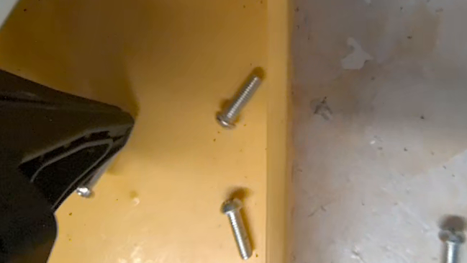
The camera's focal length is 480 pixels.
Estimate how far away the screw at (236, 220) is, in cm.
19.2
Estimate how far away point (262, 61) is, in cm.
19.4
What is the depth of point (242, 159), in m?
0.199
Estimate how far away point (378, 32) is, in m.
0.183
